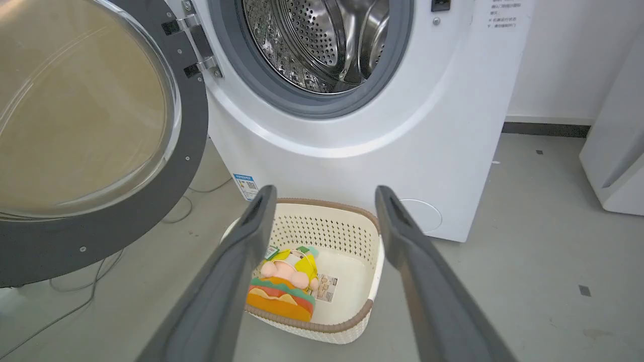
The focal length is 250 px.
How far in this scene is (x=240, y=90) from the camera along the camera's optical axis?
514 millimetres

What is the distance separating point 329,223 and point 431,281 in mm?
492

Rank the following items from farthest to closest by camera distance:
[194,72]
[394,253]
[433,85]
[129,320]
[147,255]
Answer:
1. [147,255]
2. [129,320]
3. [194,72]
4. [433,85]
5. [394,253]

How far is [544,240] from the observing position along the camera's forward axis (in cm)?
53.1

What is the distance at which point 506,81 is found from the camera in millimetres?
308

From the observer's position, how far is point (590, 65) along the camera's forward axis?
0.62 m

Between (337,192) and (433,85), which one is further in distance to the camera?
(337,192)

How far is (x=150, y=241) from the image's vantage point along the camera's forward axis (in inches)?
30.42

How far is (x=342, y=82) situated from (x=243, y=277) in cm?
80.3

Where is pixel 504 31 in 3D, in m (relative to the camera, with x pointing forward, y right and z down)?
(0.277, 0.212, -0.170)

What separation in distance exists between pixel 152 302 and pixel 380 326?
550mm

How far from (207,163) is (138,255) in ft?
1.47

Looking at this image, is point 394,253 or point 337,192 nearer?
point 394,253

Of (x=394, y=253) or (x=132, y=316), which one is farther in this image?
(x=132, y=316)

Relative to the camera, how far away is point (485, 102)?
0.34 m

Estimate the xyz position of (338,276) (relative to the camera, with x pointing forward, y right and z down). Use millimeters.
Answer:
(554, 39, 221)

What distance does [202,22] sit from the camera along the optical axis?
0.44 meters

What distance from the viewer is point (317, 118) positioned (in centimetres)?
48.7

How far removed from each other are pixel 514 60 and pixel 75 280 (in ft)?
3.75

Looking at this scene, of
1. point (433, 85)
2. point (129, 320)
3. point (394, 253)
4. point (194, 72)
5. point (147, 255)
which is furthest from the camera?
point (147, 255)

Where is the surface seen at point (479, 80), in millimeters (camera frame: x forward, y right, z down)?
(321, 208, -129)

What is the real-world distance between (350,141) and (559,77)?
67.0 centimetres

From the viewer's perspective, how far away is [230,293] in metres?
0.07
